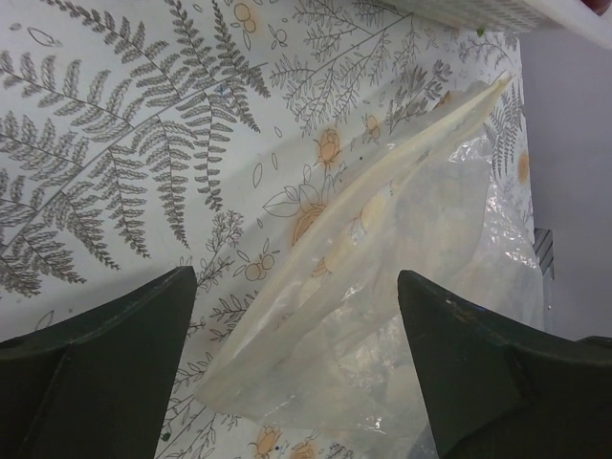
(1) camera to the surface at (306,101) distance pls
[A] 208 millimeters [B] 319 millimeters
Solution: [A]
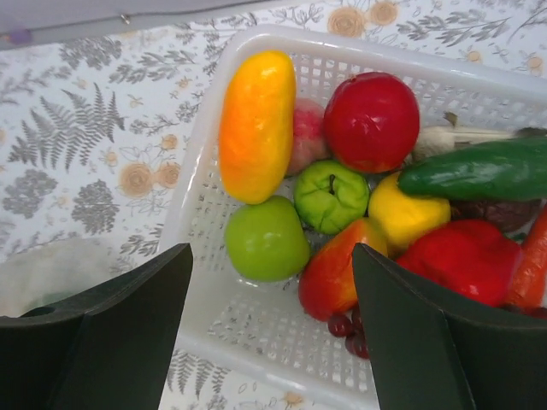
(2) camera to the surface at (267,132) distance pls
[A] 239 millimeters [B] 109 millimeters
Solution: [A]
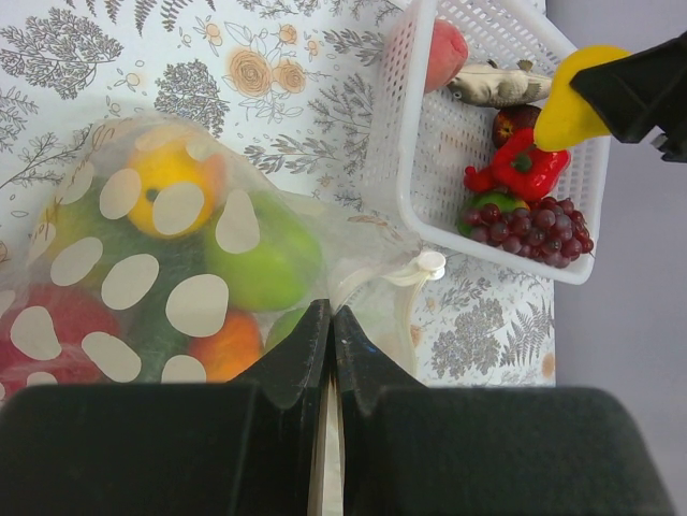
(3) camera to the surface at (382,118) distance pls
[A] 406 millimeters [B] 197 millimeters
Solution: [A]
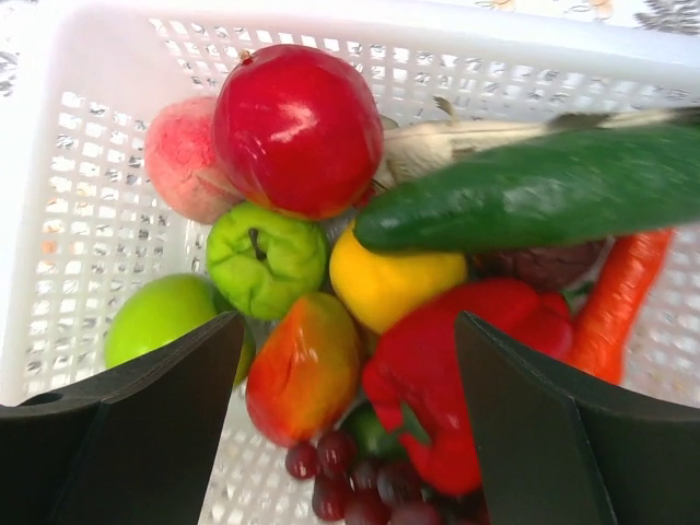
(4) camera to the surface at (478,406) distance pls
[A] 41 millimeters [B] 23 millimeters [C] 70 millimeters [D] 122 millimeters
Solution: [D]
